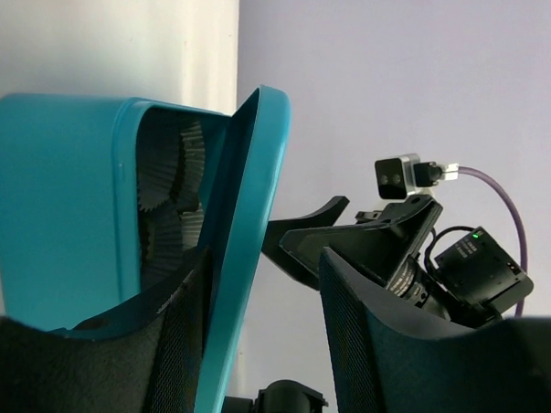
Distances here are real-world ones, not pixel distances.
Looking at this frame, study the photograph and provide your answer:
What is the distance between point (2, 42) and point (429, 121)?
64.8 cm

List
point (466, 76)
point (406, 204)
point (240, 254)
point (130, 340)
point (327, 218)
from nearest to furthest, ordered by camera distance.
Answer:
point (130, 340), point (240, 254), point (406, 204), point (327, 218), point (466, 76)

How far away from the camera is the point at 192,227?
289 millimetres

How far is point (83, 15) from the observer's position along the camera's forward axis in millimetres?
188

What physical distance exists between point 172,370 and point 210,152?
0.753 feet

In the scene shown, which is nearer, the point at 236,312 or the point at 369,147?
the point at 236,312

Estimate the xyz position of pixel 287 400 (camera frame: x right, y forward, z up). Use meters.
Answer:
(0.014, 0.430, -0.236)

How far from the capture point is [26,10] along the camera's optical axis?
0.151m

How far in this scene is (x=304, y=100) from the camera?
2.188 feet

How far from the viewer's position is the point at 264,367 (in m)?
0.778

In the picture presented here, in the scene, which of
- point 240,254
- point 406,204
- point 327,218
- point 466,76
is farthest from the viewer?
point 466,76

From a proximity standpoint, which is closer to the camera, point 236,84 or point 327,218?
point 327,218

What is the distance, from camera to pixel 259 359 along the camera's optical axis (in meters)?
0.776

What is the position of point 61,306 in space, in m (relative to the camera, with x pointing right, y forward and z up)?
(-0.089, 0.146, -0.041)

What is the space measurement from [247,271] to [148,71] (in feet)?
0.668

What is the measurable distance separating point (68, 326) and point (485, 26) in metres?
0.740

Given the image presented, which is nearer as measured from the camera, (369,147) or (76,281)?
(76,281)

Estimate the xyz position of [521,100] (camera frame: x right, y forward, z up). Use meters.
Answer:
(0.432, 0.630, 0.187)

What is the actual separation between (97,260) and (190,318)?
0.201ft

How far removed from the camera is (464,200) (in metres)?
0.662

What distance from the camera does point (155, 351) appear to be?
0.072m

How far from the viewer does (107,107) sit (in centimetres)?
13.4

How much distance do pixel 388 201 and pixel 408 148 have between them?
350 millimetres
